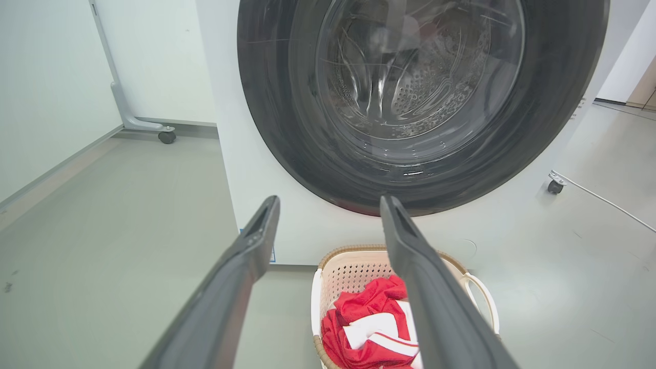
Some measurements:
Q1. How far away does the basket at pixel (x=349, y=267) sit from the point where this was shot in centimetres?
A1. 52.3 cm.

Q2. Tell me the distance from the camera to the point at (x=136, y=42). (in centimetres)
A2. 95.7 cm.

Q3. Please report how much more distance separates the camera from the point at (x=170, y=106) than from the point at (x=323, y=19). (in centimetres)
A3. 81.1 cm.

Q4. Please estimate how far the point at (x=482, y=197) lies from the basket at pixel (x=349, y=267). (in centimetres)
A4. 29.2 cm.

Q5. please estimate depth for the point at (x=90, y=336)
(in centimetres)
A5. 47.2 cm.

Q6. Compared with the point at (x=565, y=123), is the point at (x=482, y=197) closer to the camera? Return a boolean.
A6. False

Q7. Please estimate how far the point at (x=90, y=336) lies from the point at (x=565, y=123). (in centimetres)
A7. 94.5 cm.

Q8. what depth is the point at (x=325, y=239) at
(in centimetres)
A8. 56.0 cm.

